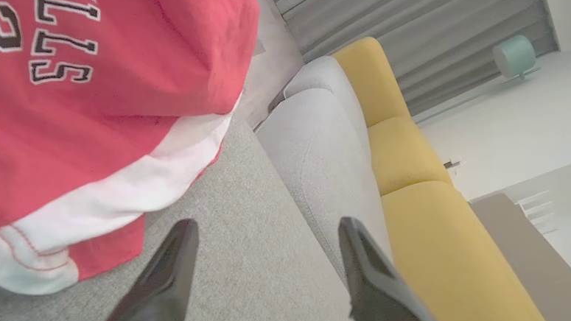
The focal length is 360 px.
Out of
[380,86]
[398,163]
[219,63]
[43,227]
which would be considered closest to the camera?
[43,227]

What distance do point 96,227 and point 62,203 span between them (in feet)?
0.052

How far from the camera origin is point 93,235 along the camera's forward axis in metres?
0.134

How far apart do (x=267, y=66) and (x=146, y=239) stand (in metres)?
2.094

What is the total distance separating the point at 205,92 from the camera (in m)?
0.165

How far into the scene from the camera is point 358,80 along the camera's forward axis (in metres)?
2.823

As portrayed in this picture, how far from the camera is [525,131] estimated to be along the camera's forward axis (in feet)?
7.649

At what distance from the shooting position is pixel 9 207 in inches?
4.33

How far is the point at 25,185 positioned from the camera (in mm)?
117

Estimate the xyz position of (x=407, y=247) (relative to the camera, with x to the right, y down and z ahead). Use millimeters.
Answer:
(440, 313, 1296)

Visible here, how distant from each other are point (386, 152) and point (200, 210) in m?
2.089

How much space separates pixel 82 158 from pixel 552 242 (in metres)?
2.182

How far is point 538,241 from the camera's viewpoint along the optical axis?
4.827ft

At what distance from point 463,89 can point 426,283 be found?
9.892 feet

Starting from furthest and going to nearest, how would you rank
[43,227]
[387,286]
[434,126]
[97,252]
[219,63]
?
[434,126], [219,63], [97,252], [43,227], [387,286]

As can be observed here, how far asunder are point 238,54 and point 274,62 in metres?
2.280

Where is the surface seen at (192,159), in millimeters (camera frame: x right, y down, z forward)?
(-53, -1, 204)

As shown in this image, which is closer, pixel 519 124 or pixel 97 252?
pixel 97 252

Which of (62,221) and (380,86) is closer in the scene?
(62,221)

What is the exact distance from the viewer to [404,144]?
2205 millimetres

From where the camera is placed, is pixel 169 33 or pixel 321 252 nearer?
pixel 169 33

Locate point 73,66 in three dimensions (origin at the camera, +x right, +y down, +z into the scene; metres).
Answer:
(-0.083, -0.037, 0.140)

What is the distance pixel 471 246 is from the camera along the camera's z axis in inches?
45.77
